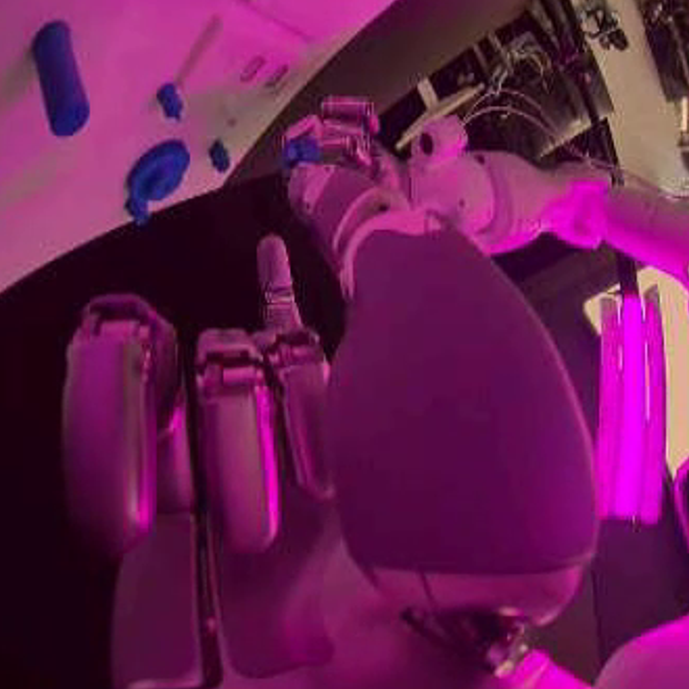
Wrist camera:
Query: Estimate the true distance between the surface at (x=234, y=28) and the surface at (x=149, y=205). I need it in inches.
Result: That's roughly 7.8 in.
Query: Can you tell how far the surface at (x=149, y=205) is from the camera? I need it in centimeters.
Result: I'd estimate 25.2 cm.
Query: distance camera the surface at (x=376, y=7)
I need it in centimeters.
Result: It's roughly 18.5 cm from the lens.
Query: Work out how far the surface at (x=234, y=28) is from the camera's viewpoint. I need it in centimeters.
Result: Approximately 12.5 cm.
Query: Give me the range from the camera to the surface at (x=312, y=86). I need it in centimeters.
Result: Its depth is about 27.9 cm.
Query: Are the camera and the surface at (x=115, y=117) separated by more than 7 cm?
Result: Yes
